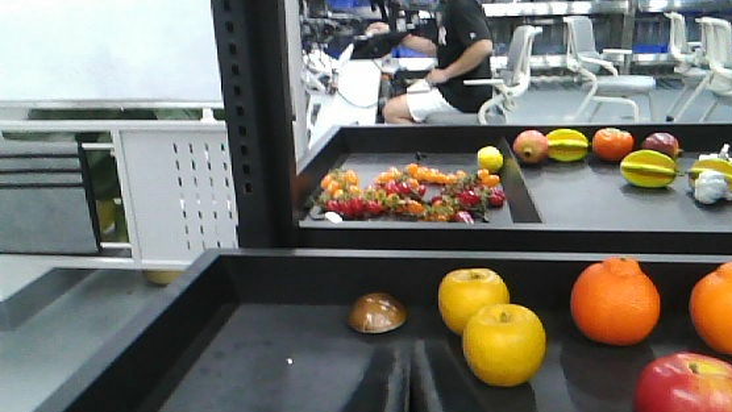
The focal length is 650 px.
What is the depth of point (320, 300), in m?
0.853
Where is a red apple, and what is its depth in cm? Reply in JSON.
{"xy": [698, 404], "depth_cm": 51.3}
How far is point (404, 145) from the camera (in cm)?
167.9
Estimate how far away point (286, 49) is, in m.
0.844
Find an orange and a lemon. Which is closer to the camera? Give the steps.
Orange: pixel (615, 302), depth ~ 71.0 cm
Lemon: pixel (490, 159), depth ~ 145.5 cm
Compare the depths: 71.0 < 145.5
Closer to the camera: orange
